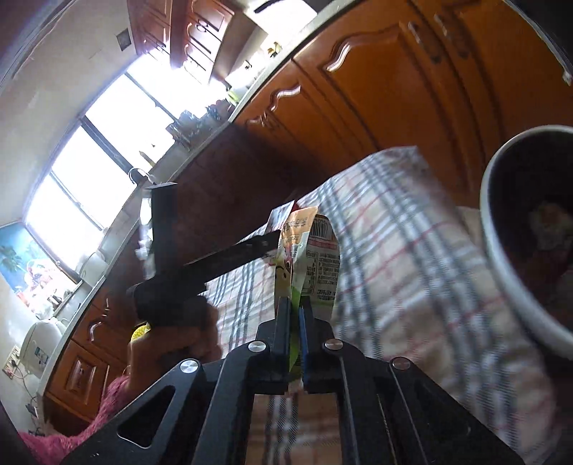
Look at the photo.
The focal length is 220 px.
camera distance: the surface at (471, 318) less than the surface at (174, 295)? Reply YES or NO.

YES

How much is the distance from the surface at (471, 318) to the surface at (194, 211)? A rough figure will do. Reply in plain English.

roughly 1.51 m

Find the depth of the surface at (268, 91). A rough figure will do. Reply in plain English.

Estimated at 0.78 m.

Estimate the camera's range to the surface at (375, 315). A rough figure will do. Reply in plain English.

0.16 m or so.

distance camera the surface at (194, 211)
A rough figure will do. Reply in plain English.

Its depth is about 1.37 m.

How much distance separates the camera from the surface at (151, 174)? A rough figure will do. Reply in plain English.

1.54 m, roughly.

